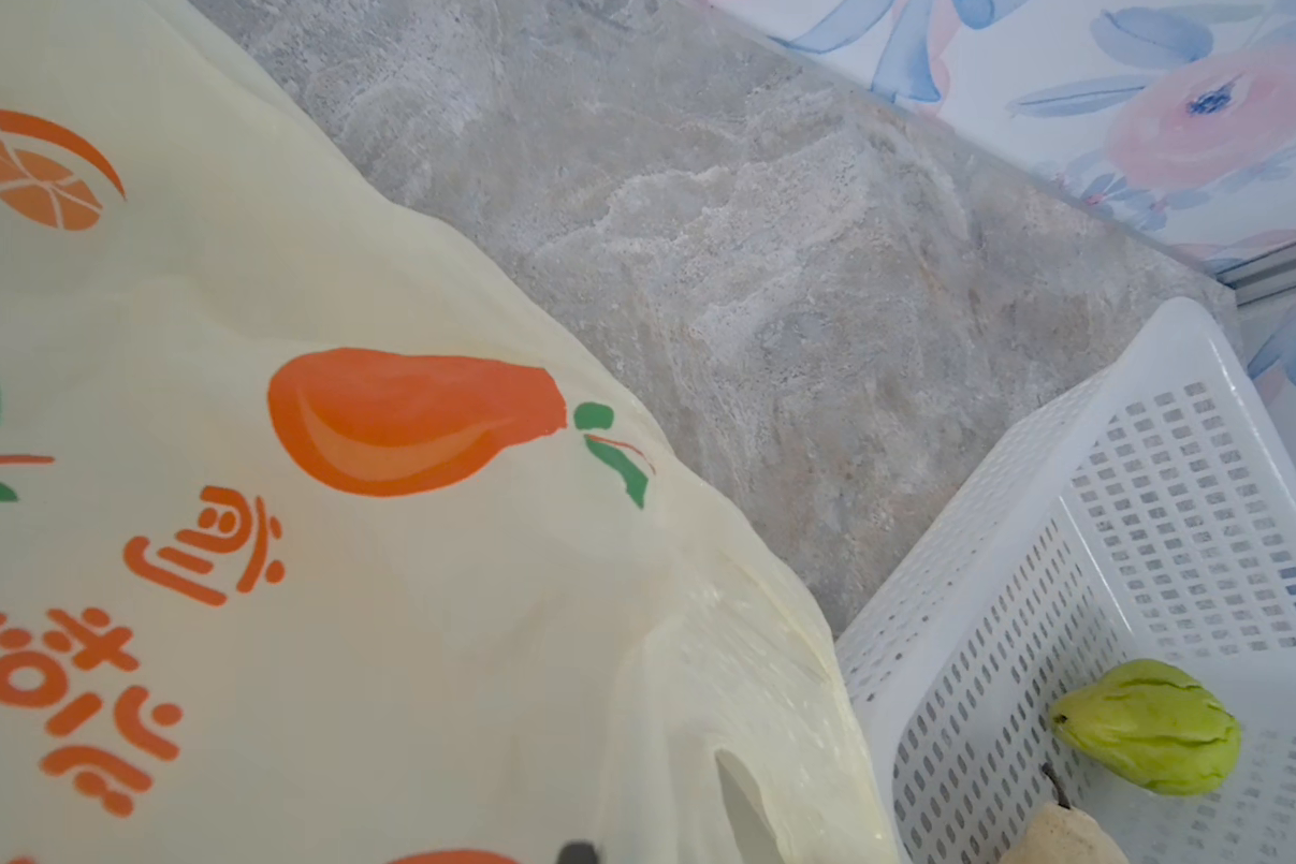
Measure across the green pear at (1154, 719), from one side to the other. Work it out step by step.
True span ≈ 6.6 cm
Edges: (1119, 775), (1184, 672)
Apparent span = √((1184 − 1119)² + (775 − 672)²) = 122 px
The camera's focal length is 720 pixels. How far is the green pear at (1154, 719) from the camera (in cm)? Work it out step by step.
Depth = focal length × true span ÷ apparent span = 720 × 6.6 ÷ 122 = 39.0 cm
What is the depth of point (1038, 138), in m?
0.510
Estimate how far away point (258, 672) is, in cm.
21.6
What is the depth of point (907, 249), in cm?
43.2
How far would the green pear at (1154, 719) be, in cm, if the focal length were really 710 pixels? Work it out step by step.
Depth = focal length × true span ÷ apparent span = 710 × 6.6 ÷ 122 = 38.4 cm
